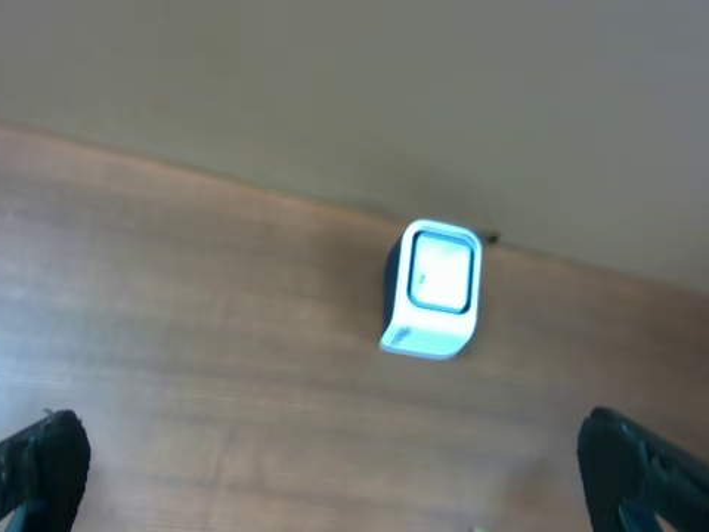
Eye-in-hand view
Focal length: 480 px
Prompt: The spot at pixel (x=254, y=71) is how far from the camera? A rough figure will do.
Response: Approx. 45 centimeters.

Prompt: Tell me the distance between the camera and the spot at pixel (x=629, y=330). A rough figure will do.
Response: Approx. 64 centimeters.

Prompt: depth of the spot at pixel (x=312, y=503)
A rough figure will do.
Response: Approx. 43 centimeters.

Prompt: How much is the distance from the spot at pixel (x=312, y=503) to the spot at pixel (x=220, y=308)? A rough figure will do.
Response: Approx. 21 centimeters.

